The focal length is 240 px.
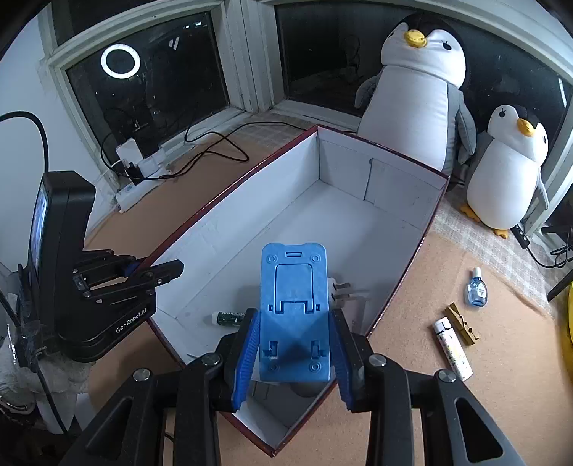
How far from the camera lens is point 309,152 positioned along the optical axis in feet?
1.04

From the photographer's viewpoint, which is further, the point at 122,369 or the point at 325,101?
the point at 325,101

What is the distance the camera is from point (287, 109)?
1.873ft

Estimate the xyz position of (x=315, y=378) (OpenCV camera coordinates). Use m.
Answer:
(0.014, 0.073, 0.102)

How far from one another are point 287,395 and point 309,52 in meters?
0.71

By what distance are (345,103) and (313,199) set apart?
334 millimetres

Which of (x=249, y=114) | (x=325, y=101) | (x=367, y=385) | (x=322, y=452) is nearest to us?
(x=367, y=385)

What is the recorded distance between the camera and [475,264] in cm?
25.6

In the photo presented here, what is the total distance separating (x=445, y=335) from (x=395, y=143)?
27.2 centimetres

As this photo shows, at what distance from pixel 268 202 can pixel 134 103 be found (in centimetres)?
37.5

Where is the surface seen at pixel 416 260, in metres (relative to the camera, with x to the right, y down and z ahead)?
(0.169, 0.033, 0.273)

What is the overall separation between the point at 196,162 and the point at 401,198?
1.324ft

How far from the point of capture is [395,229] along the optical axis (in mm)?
305

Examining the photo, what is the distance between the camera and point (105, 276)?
0.17 m

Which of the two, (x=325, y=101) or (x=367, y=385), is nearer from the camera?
(x=367, y=385)

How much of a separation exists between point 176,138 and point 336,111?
1.292 feet

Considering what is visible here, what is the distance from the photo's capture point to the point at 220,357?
7.4 cm

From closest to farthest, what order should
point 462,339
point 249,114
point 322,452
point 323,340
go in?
1. point 323,340
2. point 322,452
3. point 462,339
4. point 249,114

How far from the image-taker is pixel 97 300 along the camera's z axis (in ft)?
0.40

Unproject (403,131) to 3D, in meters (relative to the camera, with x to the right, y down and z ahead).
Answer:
(0.169, -0.152, 0.293)

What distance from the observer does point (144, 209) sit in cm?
39.7

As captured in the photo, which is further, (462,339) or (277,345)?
(462,339)

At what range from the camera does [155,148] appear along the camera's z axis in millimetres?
420
